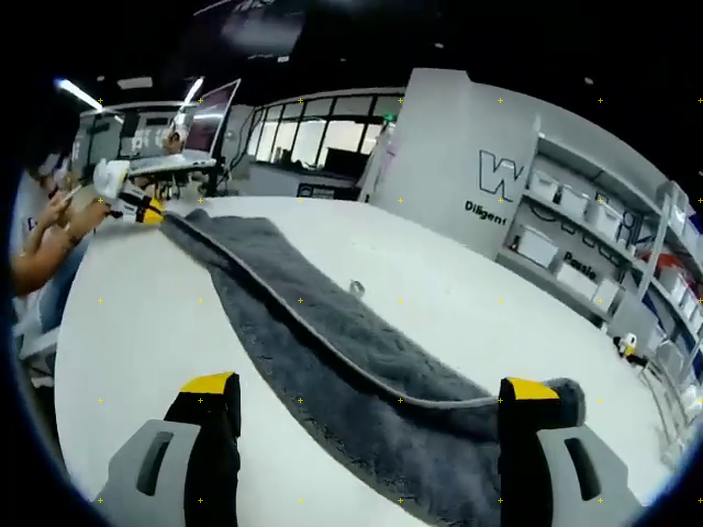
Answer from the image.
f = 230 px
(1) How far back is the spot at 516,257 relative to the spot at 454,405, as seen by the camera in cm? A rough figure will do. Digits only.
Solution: 160
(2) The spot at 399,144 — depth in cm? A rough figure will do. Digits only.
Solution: 250
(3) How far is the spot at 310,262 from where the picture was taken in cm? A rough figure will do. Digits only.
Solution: 38
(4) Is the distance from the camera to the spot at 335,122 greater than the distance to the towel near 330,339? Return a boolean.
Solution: True
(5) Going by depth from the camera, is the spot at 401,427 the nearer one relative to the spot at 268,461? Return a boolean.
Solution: False
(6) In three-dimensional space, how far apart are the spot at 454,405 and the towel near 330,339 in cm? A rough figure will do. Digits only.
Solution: 13
